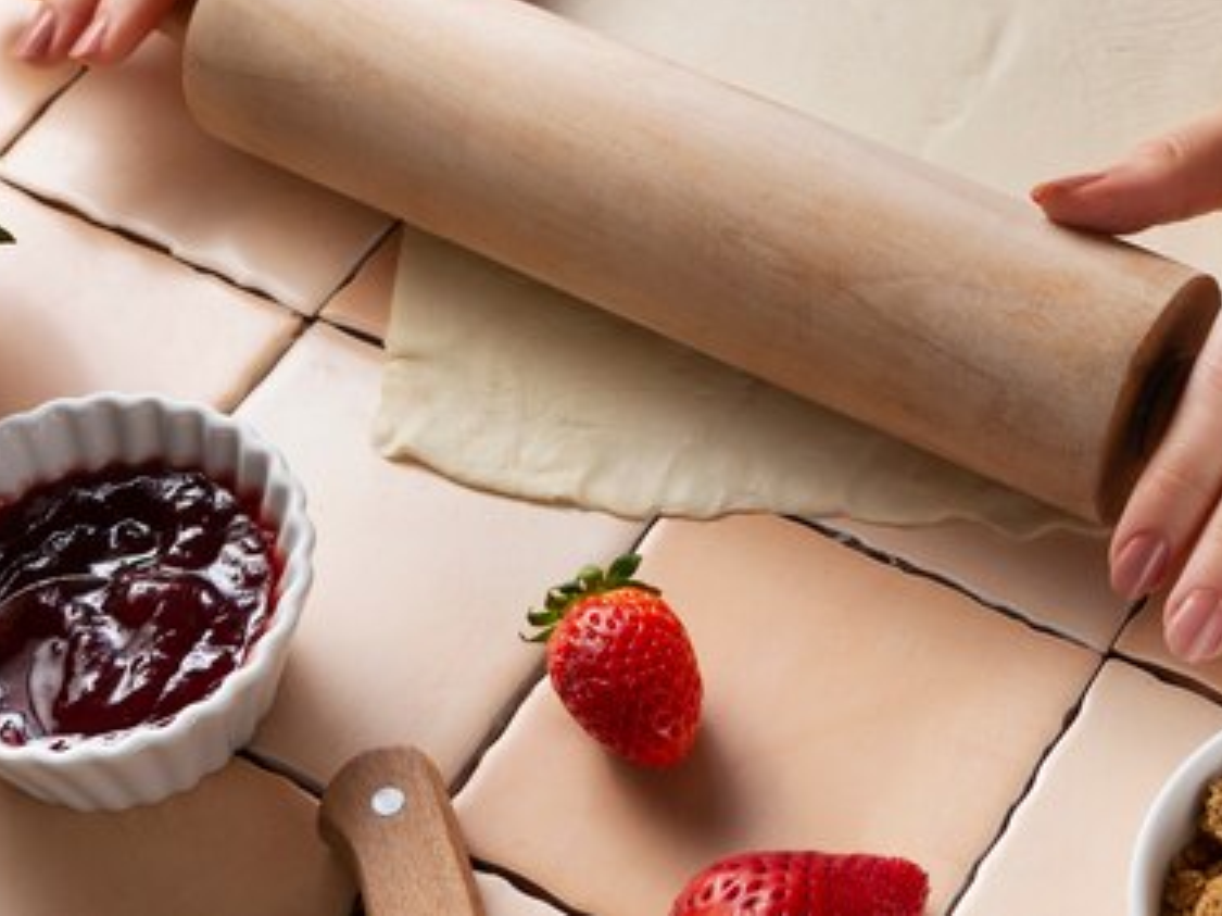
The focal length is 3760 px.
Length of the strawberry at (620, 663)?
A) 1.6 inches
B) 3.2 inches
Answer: A) 1.6 inches
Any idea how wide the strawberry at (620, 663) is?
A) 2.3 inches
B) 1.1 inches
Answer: B) 1.1 inches
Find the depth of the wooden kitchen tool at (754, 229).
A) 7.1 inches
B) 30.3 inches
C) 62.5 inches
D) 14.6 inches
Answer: B) 30.3 inches
